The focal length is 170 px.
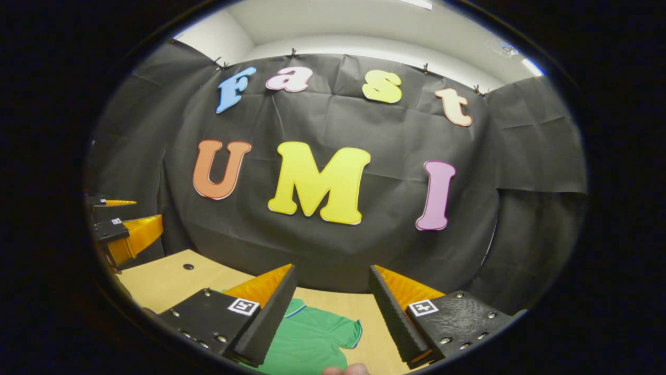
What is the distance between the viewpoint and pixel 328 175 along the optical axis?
0.604m

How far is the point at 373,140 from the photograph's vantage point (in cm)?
62.2

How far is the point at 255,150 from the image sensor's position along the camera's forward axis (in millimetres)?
621

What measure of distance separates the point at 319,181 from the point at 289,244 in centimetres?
29.2

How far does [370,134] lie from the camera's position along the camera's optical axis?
62.7cm

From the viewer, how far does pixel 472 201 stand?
56.6 centimetres

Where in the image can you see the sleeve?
(348, 330)

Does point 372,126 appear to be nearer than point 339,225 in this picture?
No

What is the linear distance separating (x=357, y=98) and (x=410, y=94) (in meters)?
0.296

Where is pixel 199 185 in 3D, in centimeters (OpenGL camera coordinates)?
(-60.8, 1.5, -58.8)

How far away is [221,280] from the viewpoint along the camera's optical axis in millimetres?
454

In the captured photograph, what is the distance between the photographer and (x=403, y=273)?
22.45 inches

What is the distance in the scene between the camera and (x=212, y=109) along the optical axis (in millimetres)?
634

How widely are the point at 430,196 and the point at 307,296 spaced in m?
0.655

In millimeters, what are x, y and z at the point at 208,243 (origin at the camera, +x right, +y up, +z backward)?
(-575, -285, -571)

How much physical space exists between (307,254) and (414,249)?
1.364 ft

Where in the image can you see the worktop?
[166,279]
